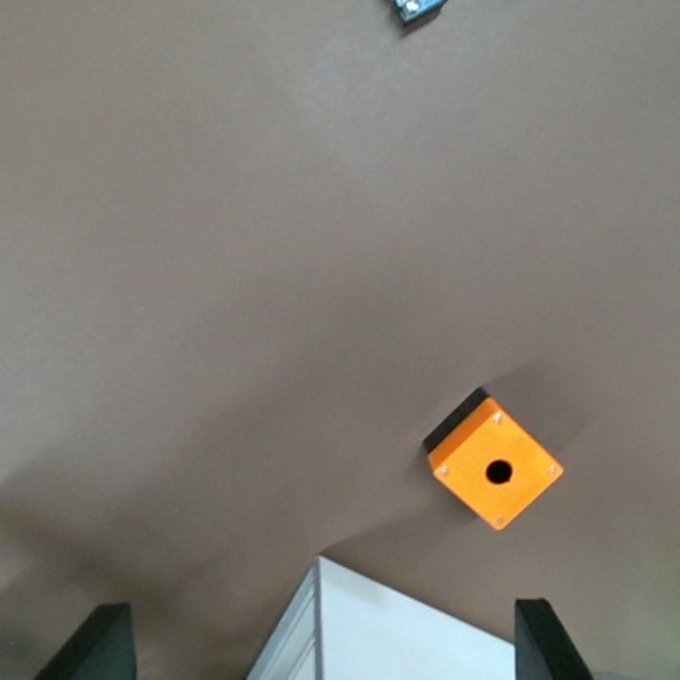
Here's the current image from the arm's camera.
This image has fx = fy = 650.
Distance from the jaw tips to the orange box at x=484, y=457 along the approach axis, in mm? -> 335 mm along the approach axis.
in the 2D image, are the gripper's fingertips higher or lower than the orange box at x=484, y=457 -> The gripper's fingertips are lower in the 2D image.
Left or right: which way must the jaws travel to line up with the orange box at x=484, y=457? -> Confirmed: right.
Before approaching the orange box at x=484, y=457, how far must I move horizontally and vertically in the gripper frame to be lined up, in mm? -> Go 105 mm to the right and 41 mm down.
